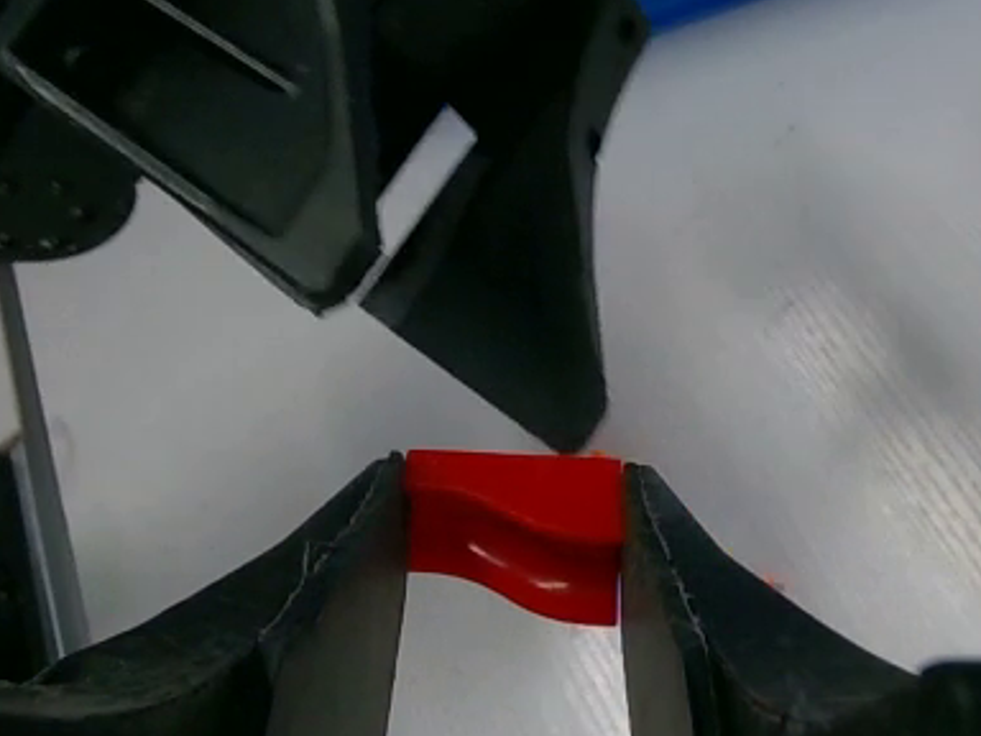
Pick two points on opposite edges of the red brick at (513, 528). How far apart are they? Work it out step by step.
Actual size: about 2.0 cm
Opposite edges: (511, 601), (516, 455)
Size in the image = sqrt((516 - 511)^2 + (601 - 455)^2) = 146 px
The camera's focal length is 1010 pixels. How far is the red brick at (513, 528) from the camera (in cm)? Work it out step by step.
Distance from the camera = focal length * actual size / size in the image = 1010 * 2.0 / 146 = 13.8 cm
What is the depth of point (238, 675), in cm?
7.3
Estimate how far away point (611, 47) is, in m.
0.24
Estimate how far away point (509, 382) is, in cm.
20.3
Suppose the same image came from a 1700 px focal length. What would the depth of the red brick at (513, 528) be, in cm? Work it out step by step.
Distance from the camera = focal length * actual size / size in the image = 1700 * 2.0 / 146 = 23.3 cm
